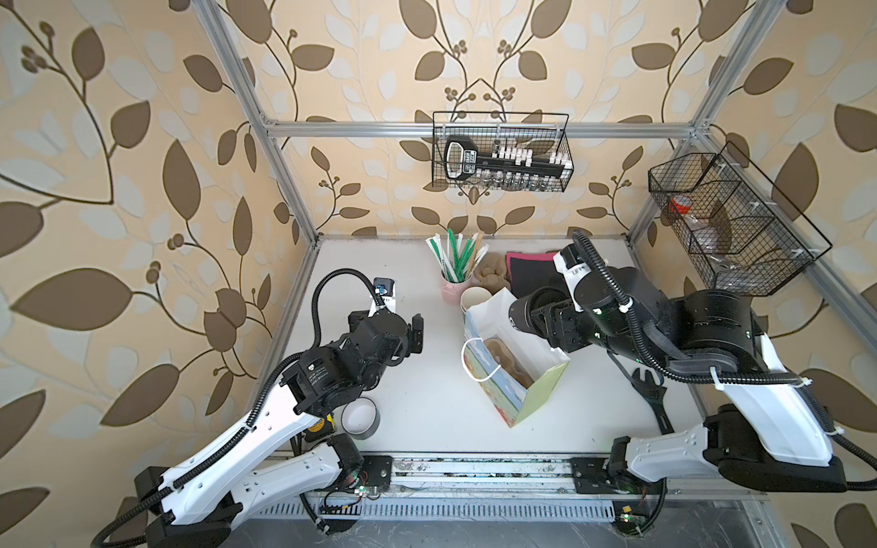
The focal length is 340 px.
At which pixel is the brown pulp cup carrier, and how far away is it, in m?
(503, 355), 0.906 m
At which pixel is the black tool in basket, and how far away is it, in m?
(462, 159), 0.857 m
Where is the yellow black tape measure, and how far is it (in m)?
(319, 429), 0.795 m
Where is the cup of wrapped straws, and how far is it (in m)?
(456, 257), 0.991 m
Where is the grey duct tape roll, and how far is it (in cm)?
(360, 418), 84.1 cm
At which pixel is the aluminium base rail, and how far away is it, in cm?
(381, 475), 75.2 cm
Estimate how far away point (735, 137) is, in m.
0.813
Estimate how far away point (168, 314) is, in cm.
65.3
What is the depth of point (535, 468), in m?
0.763
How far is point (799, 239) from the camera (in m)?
0.641
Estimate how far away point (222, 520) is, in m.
0.450
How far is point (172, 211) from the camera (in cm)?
66.6
